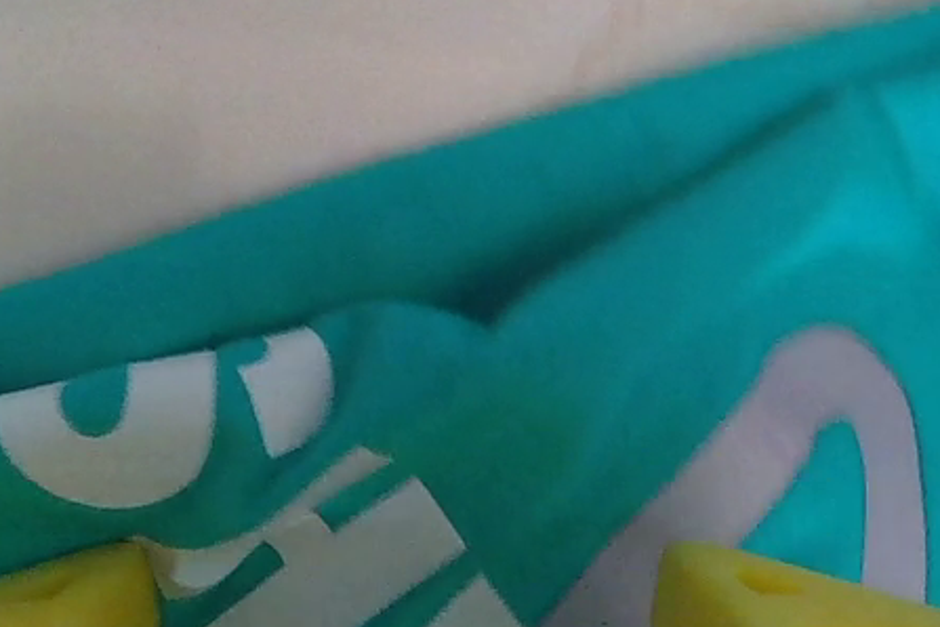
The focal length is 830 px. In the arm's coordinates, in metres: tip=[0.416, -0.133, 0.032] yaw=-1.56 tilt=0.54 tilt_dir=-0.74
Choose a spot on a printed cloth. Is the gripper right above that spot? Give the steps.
Printed cloth: pixel (348, 596)
Spot straight below the gripper: (396, 578)
Error right in the picture ≈ -0.006 m
Error up in the picture ≈ -0.002 m
Picture right, in the arm's axes = (cos(yaw), sin(yaw)) = (cos(-1.56), sin(-1.56)) = (0.011, -1.000)
Picture up, in the arm's axes = (-sin(yaw), cos(yaw)) = (1.000, 0.011)
Move = error right · picture right + error up · picture up = -0.006 · (0.011, -1.000) + (-0.002) · (1.000, 0.011) = (-0.002, 0.006) m
Target = tip + move = (0.416, -0.133) + (-0.002, 0.006) = (0.414, -0.127) m
Distance to move = √((-0.002)² + 0.006²) = 0.006 m
Lined up (within 0.02 m)? 0.006 < 0.02, so yes
